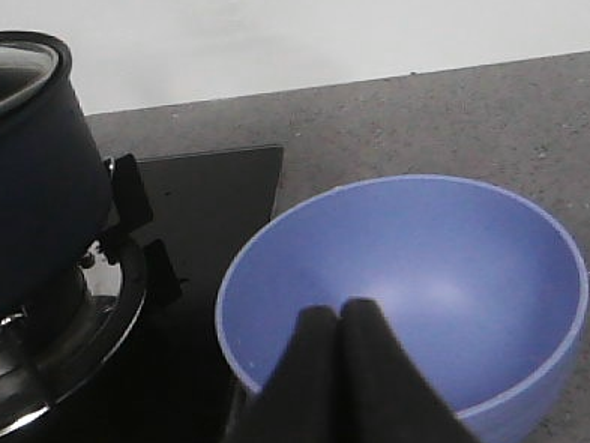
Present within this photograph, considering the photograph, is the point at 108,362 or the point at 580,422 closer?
the point at 580,422

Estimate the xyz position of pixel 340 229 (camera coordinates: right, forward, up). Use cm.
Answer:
(2.2, 36.2, -0.4)

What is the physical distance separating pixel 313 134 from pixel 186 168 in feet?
0.319

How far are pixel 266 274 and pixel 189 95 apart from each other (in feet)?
1.120

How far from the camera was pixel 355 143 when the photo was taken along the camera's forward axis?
532 millimetres

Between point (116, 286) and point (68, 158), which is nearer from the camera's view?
point (68, 158)

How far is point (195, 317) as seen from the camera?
1.344 ft

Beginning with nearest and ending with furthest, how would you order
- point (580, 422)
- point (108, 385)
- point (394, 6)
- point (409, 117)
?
point (580, 422)
point (108, 385)
point (409, 117)
point (394, 6)

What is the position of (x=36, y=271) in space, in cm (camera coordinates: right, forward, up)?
(-11.5, 34.1, -2.1)

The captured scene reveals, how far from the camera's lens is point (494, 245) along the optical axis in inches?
13.24

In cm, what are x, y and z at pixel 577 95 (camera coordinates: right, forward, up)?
(20.8, 52.5, 9.2)

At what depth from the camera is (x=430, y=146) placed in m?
0.511

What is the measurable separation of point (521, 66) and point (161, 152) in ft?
0.971

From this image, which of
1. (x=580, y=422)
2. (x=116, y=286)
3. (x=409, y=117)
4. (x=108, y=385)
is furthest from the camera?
(x=409, y=117)

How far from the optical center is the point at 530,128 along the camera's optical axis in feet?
1.650

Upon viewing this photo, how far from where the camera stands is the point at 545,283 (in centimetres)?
30.4

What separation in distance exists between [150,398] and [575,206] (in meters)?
0.258

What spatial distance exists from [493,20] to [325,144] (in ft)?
0.611

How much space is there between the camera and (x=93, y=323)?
0.411 m

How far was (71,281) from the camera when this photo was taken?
406 millimetres

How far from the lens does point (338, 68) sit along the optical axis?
62.2 centimetres

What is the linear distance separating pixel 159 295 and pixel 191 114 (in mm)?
228
